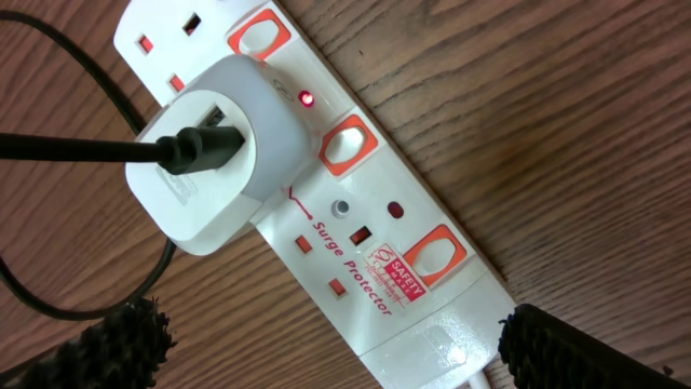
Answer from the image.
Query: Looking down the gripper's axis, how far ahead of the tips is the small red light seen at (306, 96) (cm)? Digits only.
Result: 6.5
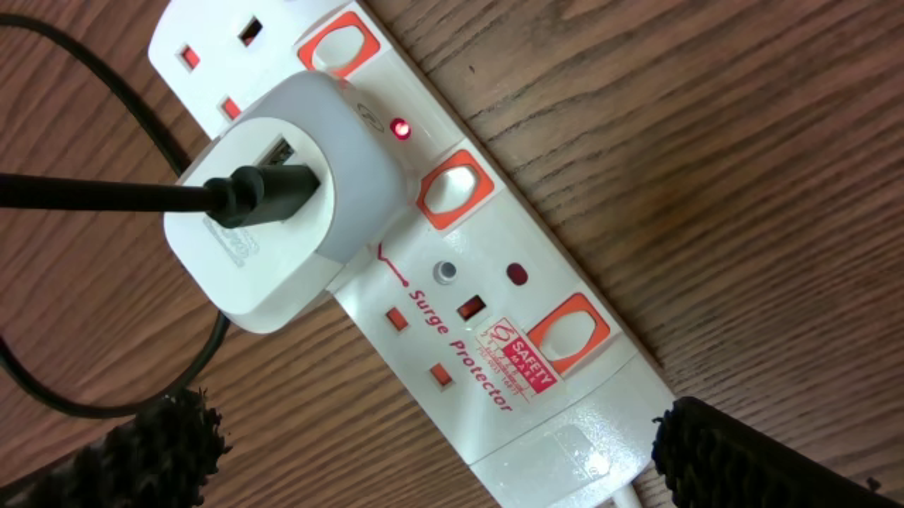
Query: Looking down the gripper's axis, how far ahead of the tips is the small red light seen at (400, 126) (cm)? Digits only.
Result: 6.5
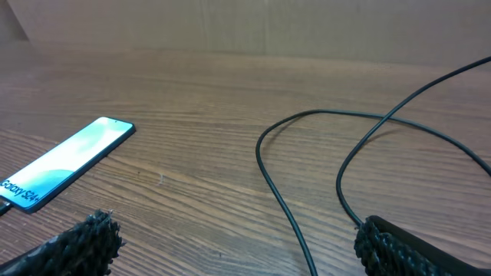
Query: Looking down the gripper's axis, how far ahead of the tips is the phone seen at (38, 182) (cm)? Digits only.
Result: 16.1
